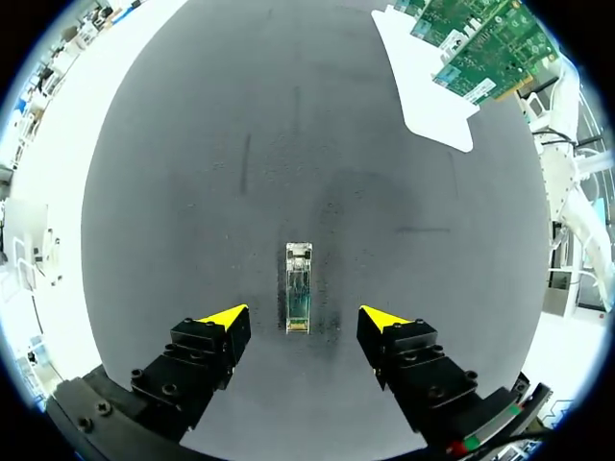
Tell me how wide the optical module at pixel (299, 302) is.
1.5 centimeters

